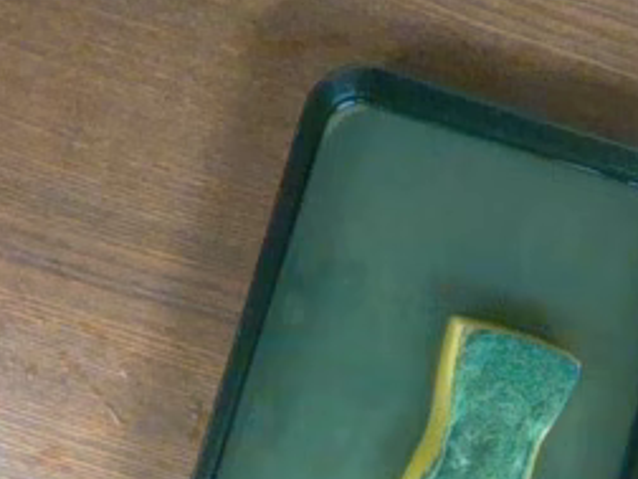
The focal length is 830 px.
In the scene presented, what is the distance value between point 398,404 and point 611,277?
11.2 cm

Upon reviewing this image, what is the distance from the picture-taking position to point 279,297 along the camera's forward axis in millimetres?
368

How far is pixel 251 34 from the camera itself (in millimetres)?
379

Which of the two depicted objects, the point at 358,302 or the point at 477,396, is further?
the point at 358,302

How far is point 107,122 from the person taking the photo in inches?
14.88

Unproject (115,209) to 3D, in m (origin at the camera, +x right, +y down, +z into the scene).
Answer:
(-0.090, -0.014, 0.376)

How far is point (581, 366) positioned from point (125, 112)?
0.235 meters

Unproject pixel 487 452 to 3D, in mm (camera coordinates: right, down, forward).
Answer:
(70, 88, 339)

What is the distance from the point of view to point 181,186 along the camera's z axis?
0.376 meters

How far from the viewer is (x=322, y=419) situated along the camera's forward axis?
365mm

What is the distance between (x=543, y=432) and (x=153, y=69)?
23.5cm

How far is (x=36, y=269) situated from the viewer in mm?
375

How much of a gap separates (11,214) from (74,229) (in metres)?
0.029

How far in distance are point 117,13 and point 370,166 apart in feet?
0.443

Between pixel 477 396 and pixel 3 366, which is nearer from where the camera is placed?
pixel 477 396

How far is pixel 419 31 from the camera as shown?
1.240 feet

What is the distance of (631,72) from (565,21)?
0.129ft

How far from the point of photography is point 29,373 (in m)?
0.372

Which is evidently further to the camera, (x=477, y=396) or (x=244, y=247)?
(x=244, y=247)

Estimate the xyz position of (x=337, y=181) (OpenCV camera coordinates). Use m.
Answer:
(0.009, -0.026, 0.371)

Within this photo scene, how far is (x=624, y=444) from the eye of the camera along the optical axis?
361 millimetres
